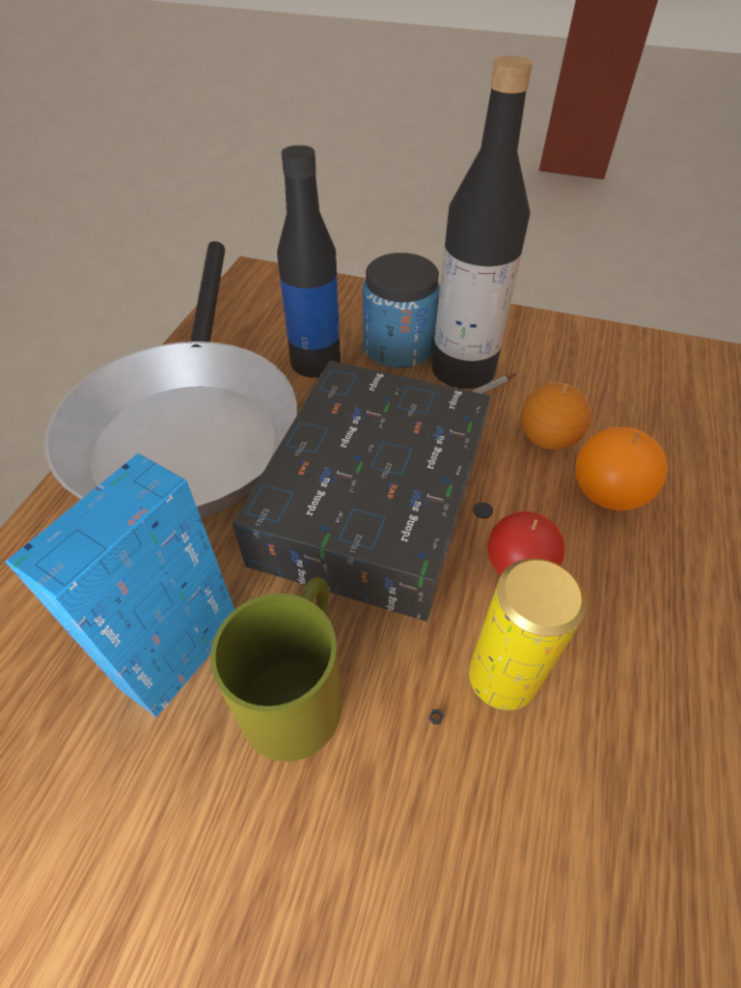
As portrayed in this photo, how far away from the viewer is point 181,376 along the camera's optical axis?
2.150 ft

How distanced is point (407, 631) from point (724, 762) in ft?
0.798

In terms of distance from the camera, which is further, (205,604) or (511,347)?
(511,347)

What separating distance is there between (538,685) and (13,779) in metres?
0.372

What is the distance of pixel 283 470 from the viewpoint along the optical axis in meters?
0.498

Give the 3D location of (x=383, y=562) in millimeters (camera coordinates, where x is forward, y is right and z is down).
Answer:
(440, 10, 52)

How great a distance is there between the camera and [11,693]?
443 millimetres

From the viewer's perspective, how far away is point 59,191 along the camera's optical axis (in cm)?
234.6

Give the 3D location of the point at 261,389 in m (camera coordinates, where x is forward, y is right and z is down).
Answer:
(0.635, -0.118, -0.114)

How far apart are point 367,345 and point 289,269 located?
140 millimetres

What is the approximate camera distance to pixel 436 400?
0.555m

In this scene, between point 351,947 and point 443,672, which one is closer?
point 351,947

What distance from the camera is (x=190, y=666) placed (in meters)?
0.442

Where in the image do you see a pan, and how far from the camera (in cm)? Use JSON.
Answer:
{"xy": [177, 412], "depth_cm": 63.3}

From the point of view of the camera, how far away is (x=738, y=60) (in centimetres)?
349.5

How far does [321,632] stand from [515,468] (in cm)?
29.4

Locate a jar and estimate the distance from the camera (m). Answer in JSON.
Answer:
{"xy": [399, 310], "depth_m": 0.621}

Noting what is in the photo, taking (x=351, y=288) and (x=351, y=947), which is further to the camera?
(x=351, y=288)

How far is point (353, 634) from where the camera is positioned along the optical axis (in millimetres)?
475
